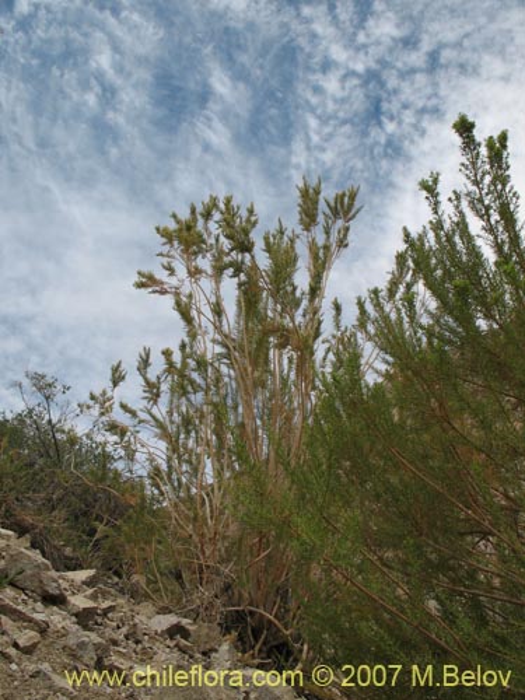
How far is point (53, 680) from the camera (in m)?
3.066
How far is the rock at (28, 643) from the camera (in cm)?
335.9
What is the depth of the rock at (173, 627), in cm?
455.5
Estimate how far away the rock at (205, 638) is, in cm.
445.7
